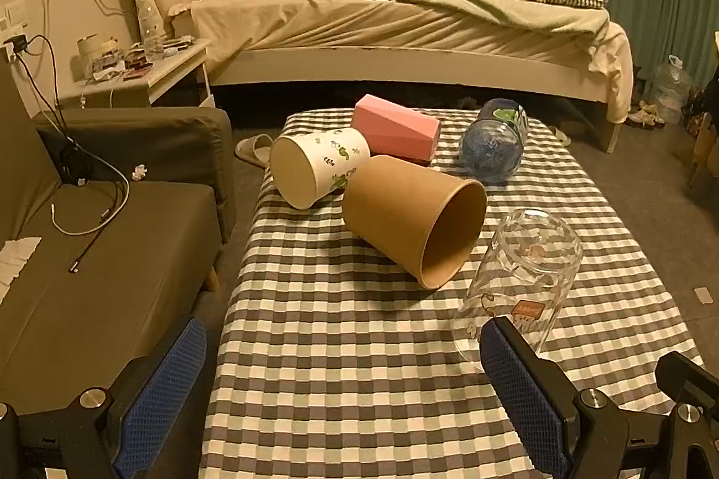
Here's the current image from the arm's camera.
1. Does the white cup seen at [316, 167] fit in 2.9 centimeters of space side to side? Answer yes or no.
No.
2. Which of these is closer to the viewer: the sofa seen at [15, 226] or the white cup seen at [316, 167]?
The white cup.
3. Can you estimate how long the white cup seen at [316, 167] is?
10.0 centimeters.
4. Depth reading at the brown cup seen at [411, 217]?
25.7 centimeters.
